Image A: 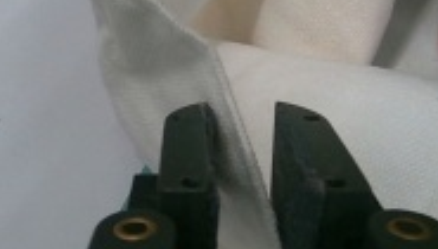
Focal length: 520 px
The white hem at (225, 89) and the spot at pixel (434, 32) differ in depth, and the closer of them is the white hem at (225, 89).
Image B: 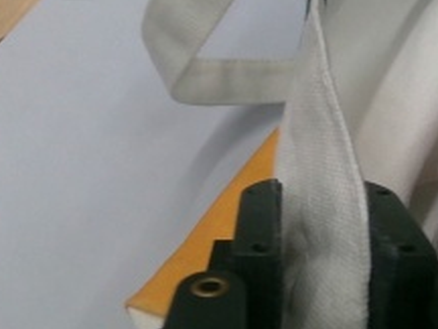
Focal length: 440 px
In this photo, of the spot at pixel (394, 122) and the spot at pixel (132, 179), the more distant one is the spot at pixel (132, 179).
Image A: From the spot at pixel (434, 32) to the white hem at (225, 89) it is 143 millimetres.
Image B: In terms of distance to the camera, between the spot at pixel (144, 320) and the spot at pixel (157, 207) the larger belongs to the spot at pixel (157, 207).
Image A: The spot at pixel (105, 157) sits 205 millimetres from the camera.
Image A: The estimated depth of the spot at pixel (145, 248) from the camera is 67 millimetres.
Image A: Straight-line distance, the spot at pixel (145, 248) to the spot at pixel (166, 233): 4 millimetres.
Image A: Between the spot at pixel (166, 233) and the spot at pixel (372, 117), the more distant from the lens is the spot at pixel (372, 117).
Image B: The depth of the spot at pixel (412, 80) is 159 millimetres.
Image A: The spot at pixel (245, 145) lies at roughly 95 millimetres from the camera.
